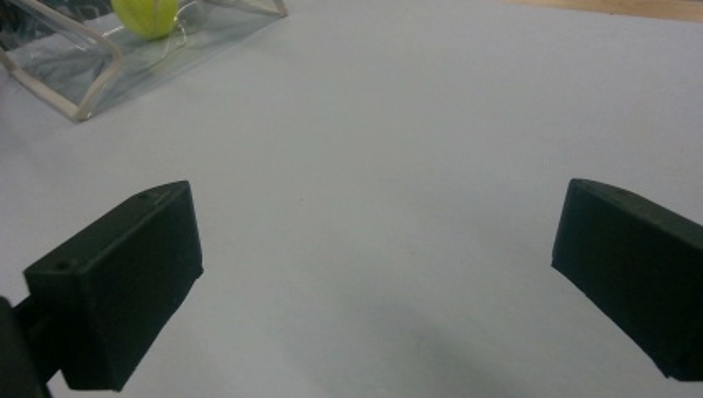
Query: From where the camera stands, is the bag located at [85, 75] or the spot at pixel [226, 329] closer?
Result: The spot at pixel [226, 329]
Query: What is the depth value of the spot at pixel [173, 344]?
Result: ~15.8 centimetres
Query: Please tell me the depth of the spot at pixel [148, 111] as seen from the camera.
Result: ~30.8 centimetres
Query: Which object has the greater depth, the spot at pixel [130, 247] or the spot at pixel [262, 300]?
Result: The spot at pixel [262, 300]
Query: Can you tell if the spot at pixel [367, 208] is closer to the camera than the spot at pixel [96, 173]? (Y/N)
Result: Y
Query: Please estimate how far the spot at pixel [262, 300] lies from the bag located at [85, 75].
Result: ~37.3 centimetres
Query: Give an estimate of the distance between the spot at pixel [148, 111] and the spot at pixel [130, 247].
Result: ~29.0 centimetres
